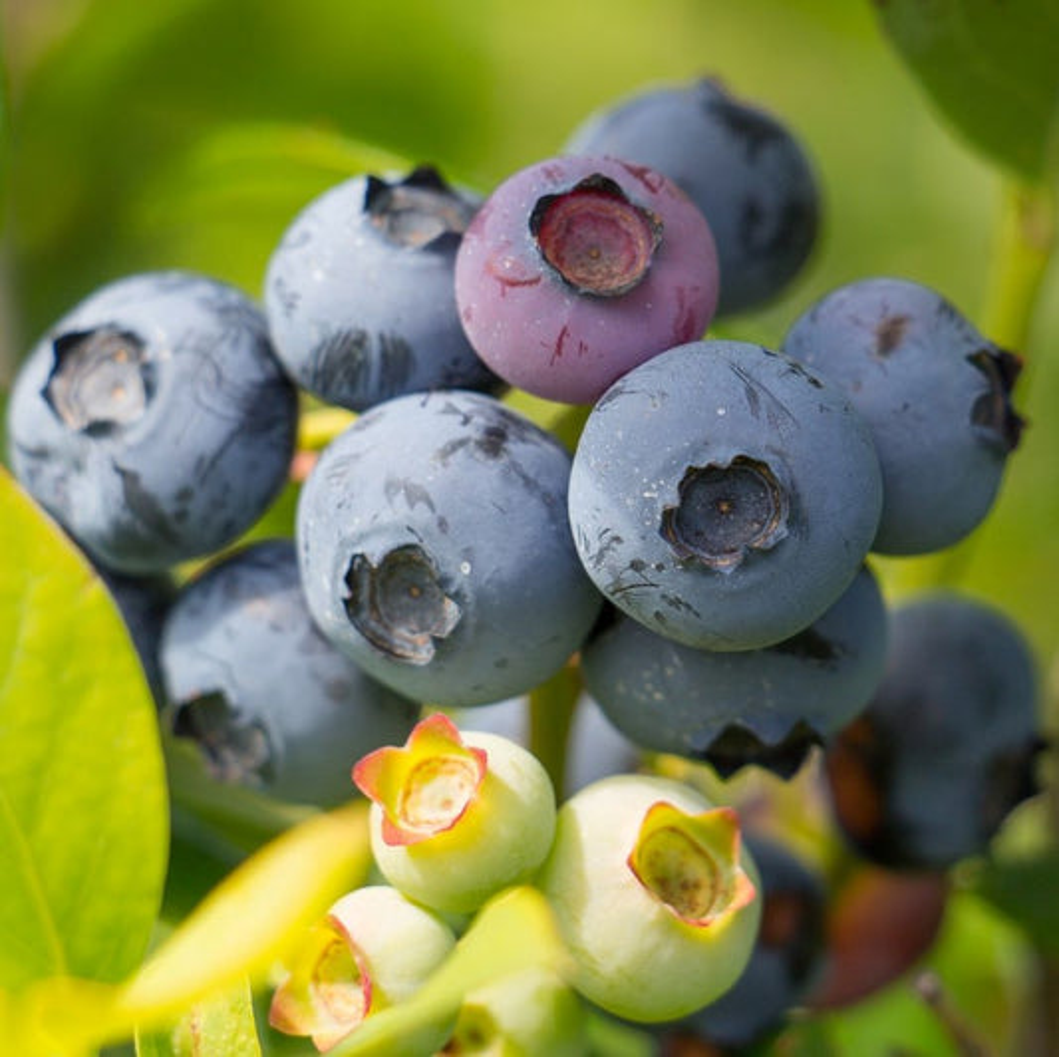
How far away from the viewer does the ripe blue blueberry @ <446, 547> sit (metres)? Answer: ~0.128 metres
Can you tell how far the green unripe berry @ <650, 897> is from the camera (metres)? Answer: ~0.125 metres
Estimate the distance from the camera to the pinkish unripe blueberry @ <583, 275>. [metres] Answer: ~0.131 metres
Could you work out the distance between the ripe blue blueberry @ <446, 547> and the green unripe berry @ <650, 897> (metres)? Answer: ~0.021 metres
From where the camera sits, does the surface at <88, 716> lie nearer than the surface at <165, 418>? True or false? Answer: true
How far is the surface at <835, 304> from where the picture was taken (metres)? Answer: ~0.138 metres
